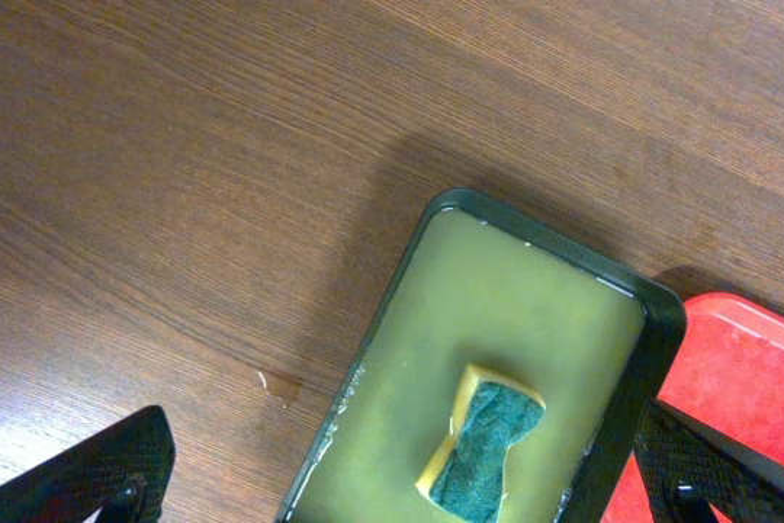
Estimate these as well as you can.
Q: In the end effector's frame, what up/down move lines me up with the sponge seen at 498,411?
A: Down: 148 mm.
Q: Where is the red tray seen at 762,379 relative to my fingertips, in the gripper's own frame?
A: Right: 262 mm; down: 157 mm; forward: 202 mm.
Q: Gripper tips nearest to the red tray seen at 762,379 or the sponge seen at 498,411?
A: The sponge.
